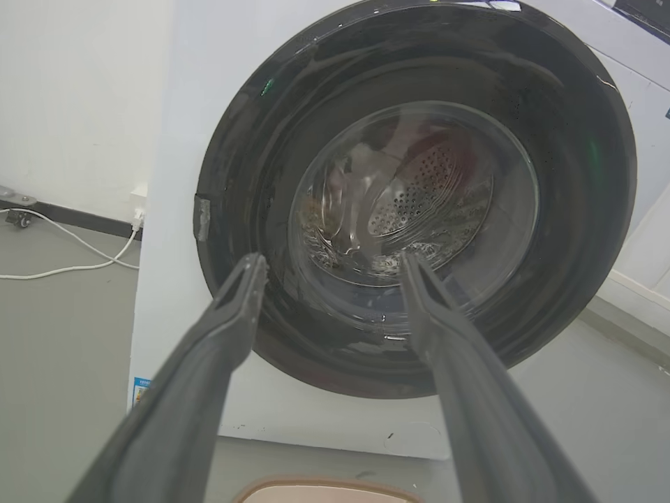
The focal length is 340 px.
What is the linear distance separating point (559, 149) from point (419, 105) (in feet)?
0.545

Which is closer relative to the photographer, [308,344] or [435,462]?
[308,344]

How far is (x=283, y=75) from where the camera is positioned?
0.307m

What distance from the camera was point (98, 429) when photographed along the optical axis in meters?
0.574

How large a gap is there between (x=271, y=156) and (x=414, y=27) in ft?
0.600

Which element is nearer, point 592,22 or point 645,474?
point 592,22

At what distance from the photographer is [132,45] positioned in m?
0.807

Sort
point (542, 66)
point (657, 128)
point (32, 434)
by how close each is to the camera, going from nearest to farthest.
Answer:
point (542, 66) < point (657, 128) < point (32, 434)

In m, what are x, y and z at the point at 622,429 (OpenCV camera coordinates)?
(0.829, 0.514, 0.945)

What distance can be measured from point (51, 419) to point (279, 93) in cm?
65.2

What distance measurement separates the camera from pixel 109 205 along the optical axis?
3.358ft

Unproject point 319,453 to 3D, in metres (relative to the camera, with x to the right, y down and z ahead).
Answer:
(-0.028, 0.387, 0.659)

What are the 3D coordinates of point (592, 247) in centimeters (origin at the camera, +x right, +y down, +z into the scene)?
(32.2, -0.5, 41.5)

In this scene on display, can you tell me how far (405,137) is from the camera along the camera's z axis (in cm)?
40.2

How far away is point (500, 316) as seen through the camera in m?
0.476

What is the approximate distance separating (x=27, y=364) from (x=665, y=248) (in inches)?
79.42

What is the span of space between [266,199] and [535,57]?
0.307 metres

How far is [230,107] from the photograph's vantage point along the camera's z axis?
31.9cm

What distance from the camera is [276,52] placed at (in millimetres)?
302

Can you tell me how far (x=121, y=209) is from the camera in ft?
3.391

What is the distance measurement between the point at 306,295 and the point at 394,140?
23.2 cm

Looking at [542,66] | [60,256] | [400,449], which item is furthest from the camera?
[60,256]

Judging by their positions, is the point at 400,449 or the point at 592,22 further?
the point at 400,449
